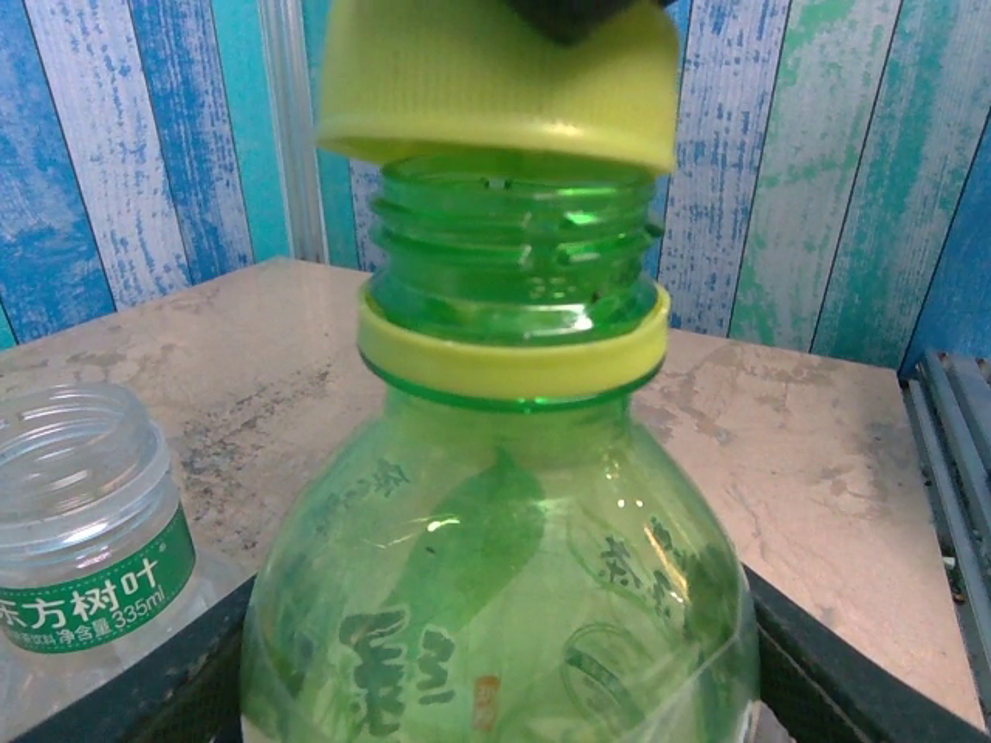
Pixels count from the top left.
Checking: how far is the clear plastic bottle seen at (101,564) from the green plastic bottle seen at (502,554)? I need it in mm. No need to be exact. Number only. 104
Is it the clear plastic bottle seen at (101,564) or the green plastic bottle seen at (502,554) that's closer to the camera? green plastic bottle
